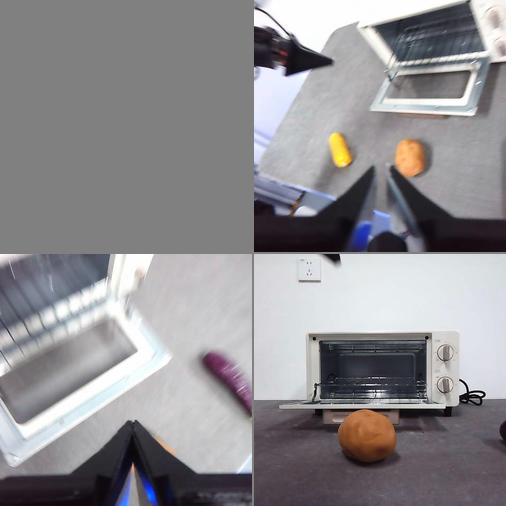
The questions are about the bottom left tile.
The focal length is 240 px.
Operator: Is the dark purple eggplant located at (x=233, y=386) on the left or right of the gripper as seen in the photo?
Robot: right
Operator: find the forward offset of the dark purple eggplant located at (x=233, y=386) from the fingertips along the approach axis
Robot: approximately 31.8 centimeters
